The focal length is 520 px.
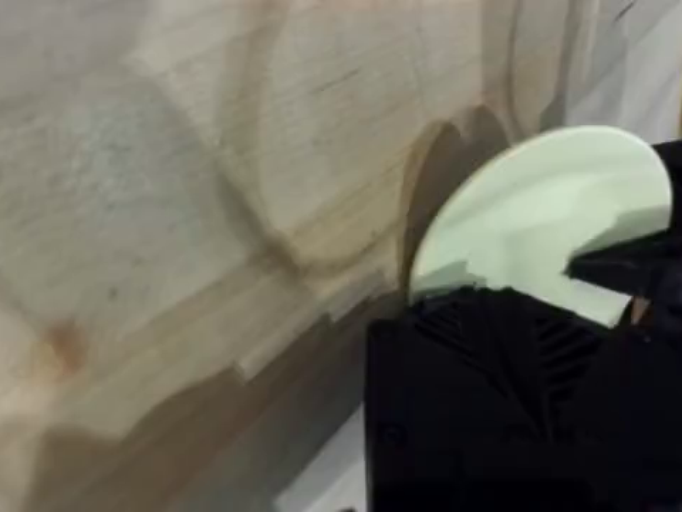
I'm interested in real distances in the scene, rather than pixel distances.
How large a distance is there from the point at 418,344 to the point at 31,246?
0.102 m

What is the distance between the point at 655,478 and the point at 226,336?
0.098 meters

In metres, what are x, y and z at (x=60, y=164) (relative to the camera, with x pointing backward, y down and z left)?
(-0.091, -0.016, 0.049)

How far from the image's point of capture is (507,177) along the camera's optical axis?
0.584 ft

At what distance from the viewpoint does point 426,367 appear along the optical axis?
143 mm

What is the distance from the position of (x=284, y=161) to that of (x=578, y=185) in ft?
0.373

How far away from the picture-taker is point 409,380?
5.51 inches

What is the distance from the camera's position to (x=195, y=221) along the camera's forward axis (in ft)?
0.378

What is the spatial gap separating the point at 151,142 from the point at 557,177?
0.139m

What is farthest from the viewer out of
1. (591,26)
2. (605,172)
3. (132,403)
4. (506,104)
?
(591,26)

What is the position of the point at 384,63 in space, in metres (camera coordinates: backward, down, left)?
(-0.156, -0.058, -0.013)

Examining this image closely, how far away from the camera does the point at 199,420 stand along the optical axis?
12.7cm

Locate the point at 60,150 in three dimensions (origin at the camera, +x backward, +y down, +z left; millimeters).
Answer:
(-91, -18, 48)

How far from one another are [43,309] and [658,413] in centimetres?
14.3

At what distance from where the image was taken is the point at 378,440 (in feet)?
0.413

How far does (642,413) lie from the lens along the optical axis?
131 mm

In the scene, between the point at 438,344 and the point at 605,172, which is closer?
the point at 438,344

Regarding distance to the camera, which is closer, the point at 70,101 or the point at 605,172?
the point at 70,101

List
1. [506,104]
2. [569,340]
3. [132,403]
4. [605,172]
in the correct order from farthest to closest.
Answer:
[506,104], [605,172], [569,340], [132,403]

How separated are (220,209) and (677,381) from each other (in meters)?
0.129

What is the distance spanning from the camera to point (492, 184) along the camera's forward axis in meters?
0.178

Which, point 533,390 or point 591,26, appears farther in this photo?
point 591,26

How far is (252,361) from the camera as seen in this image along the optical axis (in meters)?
0.137
